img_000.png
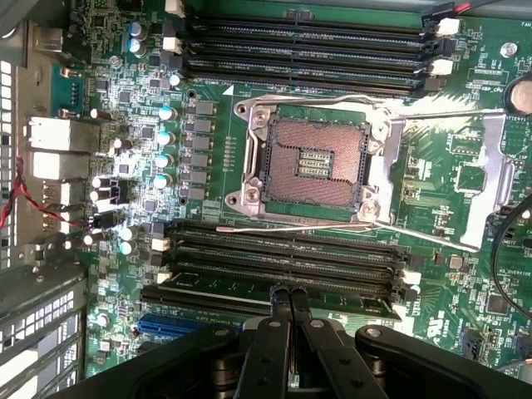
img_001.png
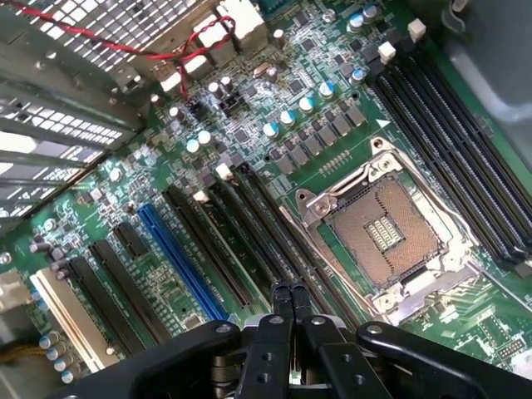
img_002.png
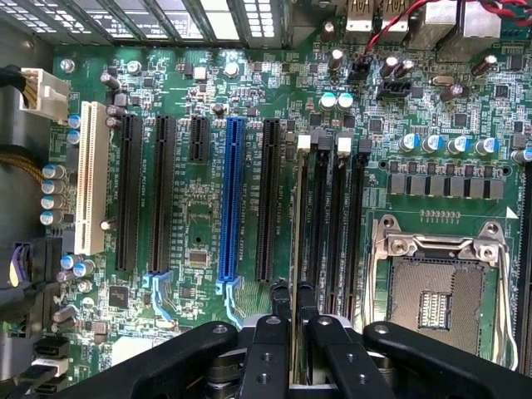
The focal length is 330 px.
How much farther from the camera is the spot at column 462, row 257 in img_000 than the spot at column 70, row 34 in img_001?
5.3 cm
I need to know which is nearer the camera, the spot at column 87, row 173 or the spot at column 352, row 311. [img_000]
the spot at column 352, row 311
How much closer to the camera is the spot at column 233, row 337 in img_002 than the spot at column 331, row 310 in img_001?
10.2 cm
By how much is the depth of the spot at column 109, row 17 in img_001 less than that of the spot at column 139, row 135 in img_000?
6.1 cm
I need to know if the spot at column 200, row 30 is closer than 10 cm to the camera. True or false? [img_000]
false
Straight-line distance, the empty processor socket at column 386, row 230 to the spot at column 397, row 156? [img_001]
roughly 4.5 cm
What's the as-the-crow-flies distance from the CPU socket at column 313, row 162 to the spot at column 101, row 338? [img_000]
roughly 18.9 cm
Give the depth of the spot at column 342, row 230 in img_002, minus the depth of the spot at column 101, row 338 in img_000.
-4.4 cm
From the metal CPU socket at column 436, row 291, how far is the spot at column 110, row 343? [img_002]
roughly 19.3 cm
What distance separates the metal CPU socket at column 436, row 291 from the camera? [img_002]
roughly 17.9 cm
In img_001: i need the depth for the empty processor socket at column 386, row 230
roughly 20.1 cm
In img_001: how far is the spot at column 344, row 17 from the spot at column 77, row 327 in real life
roughly 25.8 cm
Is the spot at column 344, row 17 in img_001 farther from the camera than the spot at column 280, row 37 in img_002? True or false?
true
